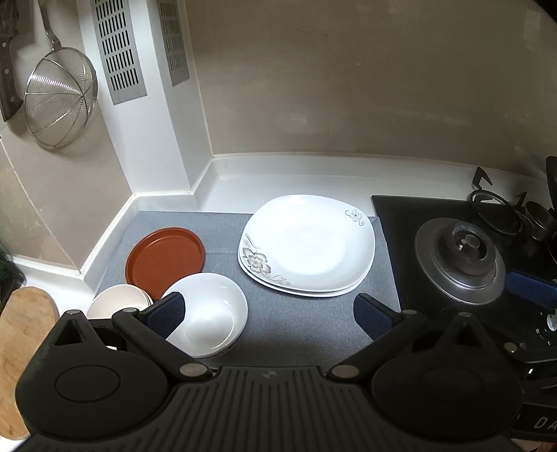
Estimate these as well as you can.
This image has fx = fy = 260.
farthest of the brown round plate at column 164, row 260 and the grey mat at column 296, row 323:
the brown round plate
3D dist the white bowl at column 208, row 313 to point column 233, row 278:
72 mm
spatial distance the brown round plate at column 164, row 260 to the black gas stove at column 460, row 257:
494 mm
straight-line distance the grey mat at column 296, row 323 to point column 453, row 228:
323 mm
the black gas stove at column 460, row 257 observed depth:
334 mm
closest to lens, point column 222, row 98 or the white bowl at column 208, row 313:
the white bowl at column 208, row 313
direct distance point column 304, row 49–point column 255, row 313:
474 mm
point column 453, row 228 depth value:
381 mm
